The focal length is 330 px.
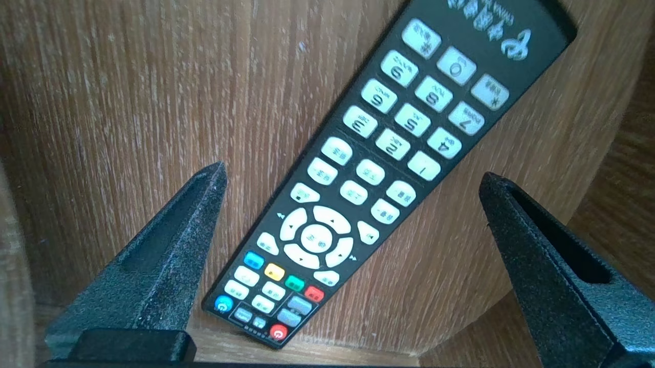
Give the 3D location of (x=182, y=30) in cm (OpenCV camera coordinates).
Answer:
(-5.5, -6.0, 12.6)

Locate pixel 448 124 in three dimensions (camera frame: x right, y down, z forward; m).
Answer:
(0.040, -0.021, 0.109)

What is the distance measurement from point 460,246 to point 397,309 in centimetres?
4.9

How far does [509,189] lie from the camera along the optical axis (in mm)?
99

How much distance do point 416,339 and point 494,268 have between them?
60 millimetres

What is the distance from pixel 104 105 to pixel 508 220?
160 mm

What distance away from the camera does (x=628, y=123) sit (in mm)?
127

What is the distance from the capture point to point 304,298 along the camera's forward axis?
0.506 feet

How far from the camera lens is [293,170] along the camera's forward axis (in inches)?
5.00

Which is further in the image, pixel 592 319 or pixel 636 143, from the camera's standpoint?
pixel 636 143

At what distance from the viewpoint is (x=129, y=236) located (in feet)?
0.549

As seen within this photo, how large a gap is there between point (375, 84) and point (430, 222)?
2.93 inches

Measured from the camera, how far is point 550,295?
0.075 m

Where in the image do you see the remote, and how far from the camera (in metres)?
(389,153), 0.117 metres

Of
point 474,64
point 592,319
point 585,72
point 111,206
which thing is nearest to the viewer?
point 592,319

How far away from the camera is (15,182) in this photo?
0.516ft

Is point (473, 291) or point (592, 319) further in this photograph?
point (473, 291)

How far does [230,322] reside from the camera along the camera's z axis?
169mm
